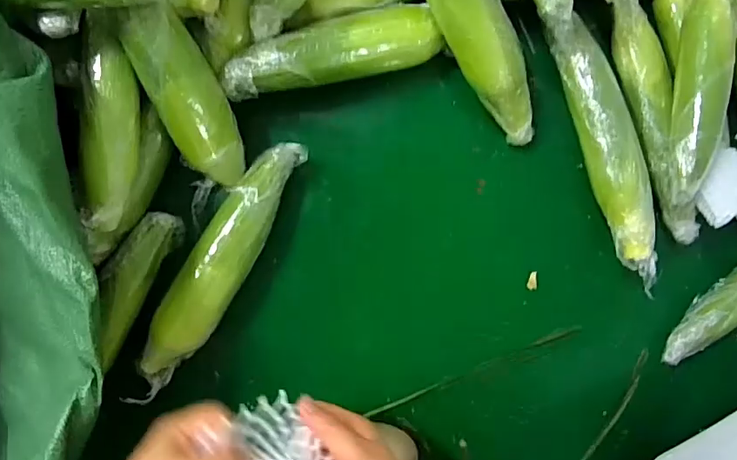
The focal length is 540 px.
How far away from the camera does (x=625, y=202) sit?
1.495ft

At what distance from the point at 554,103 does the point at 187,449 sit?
452 millimetres

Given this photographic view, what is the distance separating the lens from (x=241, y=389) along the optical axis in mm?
493

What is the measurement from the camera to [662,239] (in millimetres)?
519

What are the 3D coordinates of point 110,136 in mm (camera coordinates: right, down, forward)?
(-201, -79, 388)

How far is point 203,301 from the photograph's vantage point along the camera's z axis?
1.479 feet

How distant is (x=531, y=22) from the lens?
49.9 cm

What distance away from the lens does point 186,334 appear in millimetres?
454

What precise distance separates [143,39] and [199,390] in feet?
1.097

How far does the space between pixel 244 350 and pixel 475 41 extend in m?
0.352

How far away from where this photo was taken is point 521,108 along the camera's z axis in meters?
0.463

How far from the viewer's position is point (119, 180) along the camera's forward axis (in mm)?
399

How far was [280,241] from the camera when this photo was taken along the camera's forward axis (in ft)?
1.639

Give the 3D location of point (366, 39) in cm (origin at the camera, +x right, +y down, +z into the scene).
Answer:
(0.5, -16.2, 44.0)

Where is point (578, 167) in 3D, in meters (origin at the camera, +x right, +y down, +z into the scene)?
(0.213, -0.065, 0.507)
